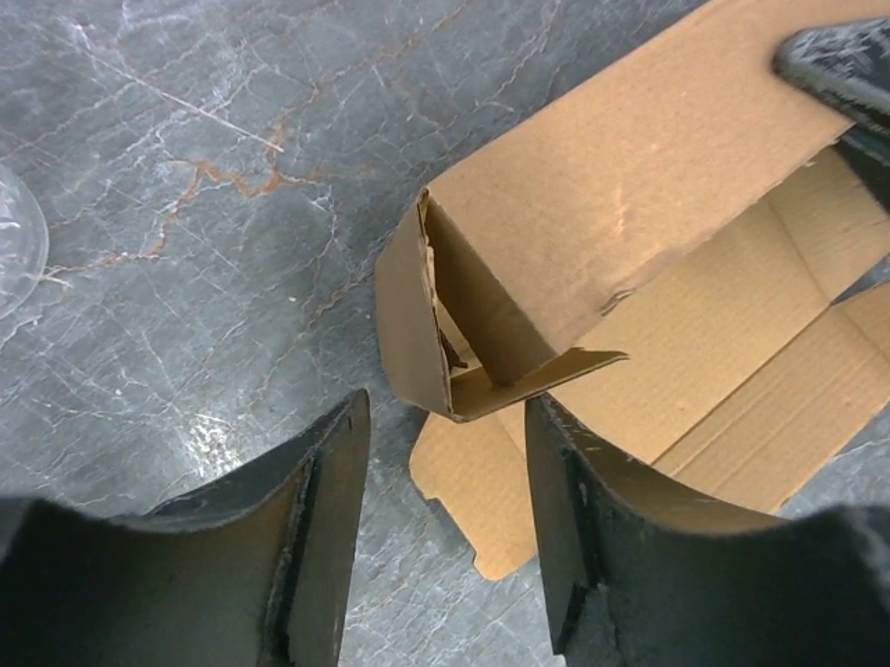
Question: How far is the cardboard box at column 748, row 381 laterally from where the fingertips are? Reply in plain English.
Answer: Laterally, the cardboard box at column 748, row 381 lies away from the gripper tips by 14.0 cm right.

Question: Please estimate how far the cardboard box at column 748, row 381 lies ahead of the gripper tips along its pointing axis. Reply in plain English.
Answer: In the gripper's forward direction, the gap from the tips to the cardboard box at column 748, row 381 measures 6.4 cm.

